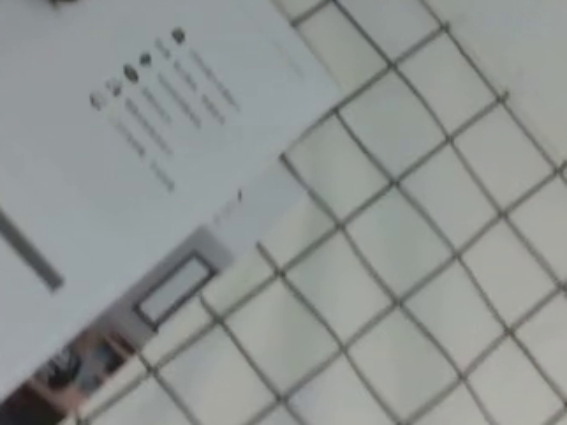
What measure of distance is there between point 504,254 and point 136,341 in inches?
7.68

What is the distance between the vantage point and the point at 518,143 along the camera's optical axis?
0.57 m

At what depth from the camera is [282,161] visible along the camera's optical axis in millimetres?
522

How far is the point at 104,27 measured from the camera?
19.67 inches

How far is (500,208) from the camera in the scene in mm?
555

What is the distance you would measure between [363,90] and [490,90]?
7.1 cm

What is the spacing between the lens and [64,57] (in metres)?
0.49

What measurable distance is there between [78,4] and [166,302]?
5.70 inches

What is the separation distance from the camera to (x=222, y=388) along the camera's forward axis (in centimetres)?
48.4

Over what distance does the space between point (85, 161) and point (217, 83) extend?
0.08 m

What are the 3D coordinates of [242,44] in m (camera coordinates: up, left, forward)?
(0.082, 0.020, 0.528)

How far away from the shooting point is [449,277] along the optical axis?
536 millimetres

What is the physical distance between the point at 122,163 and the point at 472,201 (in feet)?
0.59

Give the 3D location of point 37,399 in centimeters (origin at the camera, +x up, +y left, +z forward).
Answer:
(-8.1, 10.6, 45.2)

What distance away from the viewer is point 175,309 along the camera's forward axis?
1.590ft

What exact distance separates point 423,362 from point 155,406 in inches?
5.28

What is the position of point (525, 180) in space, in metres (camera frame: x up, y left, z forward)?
(0.016, -0.124, 0.563)

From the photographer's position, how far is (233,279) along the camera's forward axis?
19.62 inches
